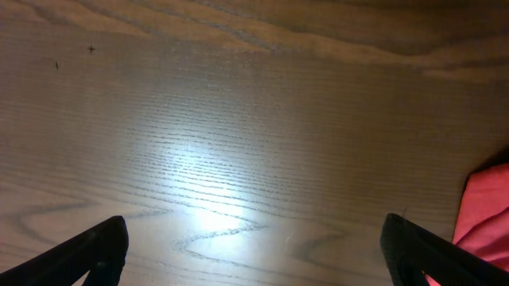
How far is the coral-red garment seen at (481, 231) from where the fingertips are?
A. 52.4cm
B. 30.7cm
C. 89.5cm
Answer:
B. 30.7cm
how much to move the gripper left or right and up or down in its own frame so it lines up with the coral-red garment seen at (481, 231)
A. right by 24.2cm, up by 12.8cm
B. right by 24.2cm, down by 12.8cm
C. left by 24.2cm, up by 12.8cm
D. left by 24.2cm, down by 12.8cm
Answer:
B. right by 24.2cm, down by 12.8cm
